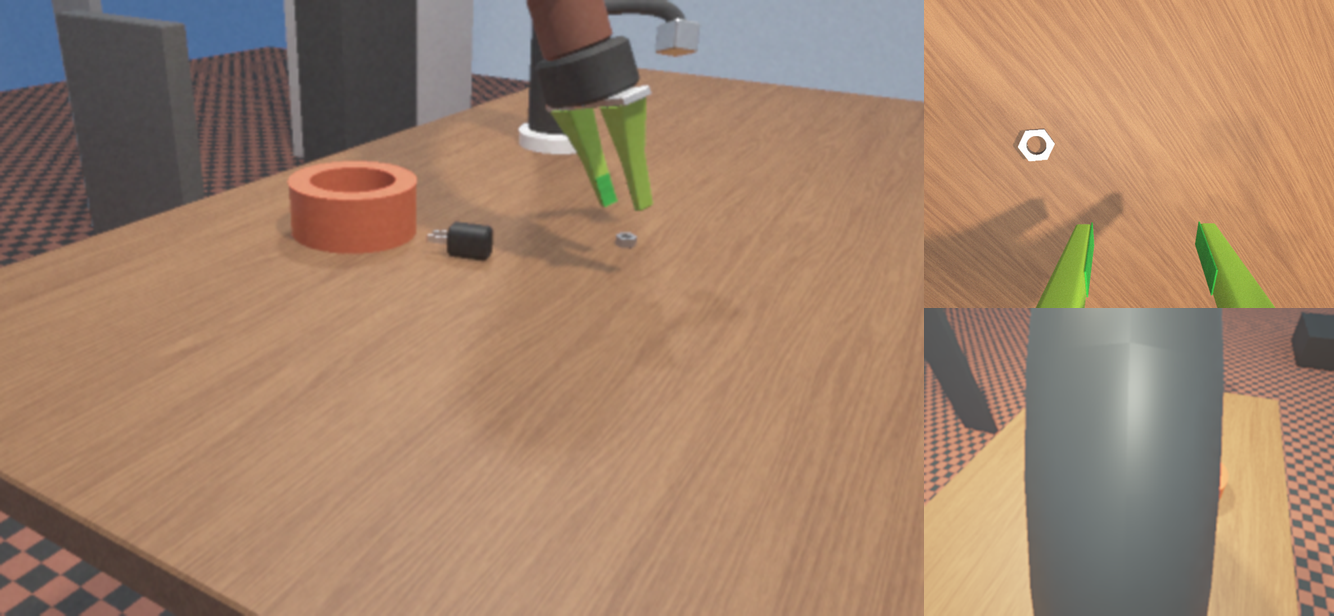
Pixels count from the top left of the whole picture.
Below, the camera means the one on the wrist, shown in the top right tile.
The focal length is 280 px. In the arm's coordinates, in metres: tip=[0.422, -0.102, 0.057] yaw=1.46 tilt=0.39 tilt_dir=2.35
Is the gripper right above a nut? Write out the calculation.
Nut: at (1033, 154)
Going straight down, the gripper lands at: (1116, 195)
Gap right in the picture ≈ -0.048 m
Gap up in the picture ≈ 0.030 m
Picture right, in the arm's axes = (cos(yaw), sin(yaw)) = (cos(1.46), sin(1.46)) = (0.111, 0.994)
Picture up, in the arm's axes = (-sin(yaw), cos(yaw)) = (-0.994, 0.111)
Move = gap right * picture right + gap up * picture up = -0.048 * (0.111, 0.994) + 0.030 * (-0.994, 0.111) = (-0.035, -0.044) m
New position = tip + move = (0.422, -0.102) + (-0.035, -0.044) = (0.387, -0.146) m
Length of the move = sqrt((-0.035)^2 + (-0.044)^2) = 0.056 m
Lined up (within 0.02 m)? 0.056 >= 0.02, so no
